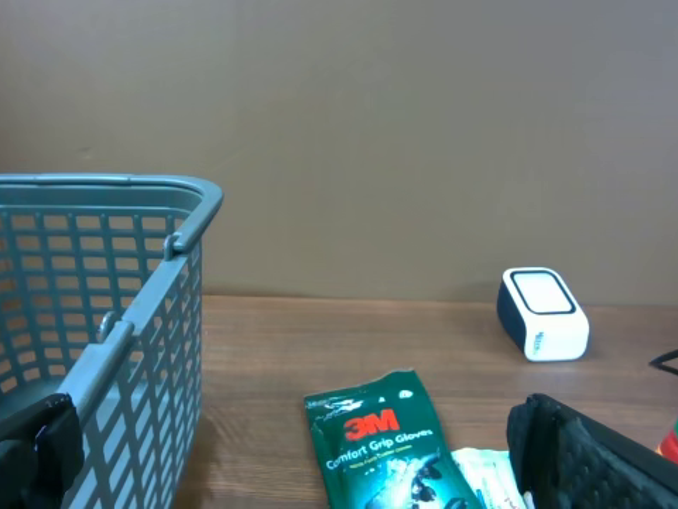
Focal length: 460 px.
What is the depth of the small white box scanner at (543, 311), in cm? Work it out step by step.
True span ≈ 14.0 cm
Endpoints: (543, 267), (543, 361)
Span in the image = 361 - 267 = 94 px
Distance from the camera = focal length · true span / span in the image = 460 · 14.0 / 94 = 68.5 cm
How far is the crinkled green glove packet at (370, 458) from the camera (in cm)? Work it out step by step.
True span ≈ 12.6 cm
Endpoints: (322, 472), (443, 438)
Span in the image = √((443 - 322)² + (472 - 438)²) = 126 px
Distance from the camera = focal length · true span / span in the image = 460 · 12.6 / 126 = 46.0 cm
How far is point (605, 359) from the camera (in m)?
0.630
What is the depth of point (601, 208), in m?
0.692
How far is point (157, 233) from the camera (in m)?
0.465
